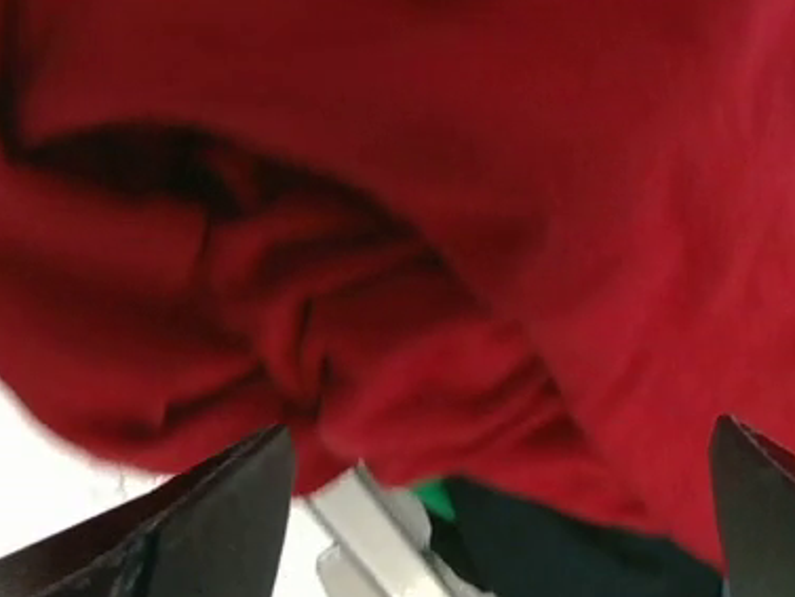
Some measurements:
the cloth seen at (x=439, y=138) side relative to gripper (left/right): Left.
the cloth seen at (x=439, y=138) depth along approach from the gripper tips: 56 millimetres.
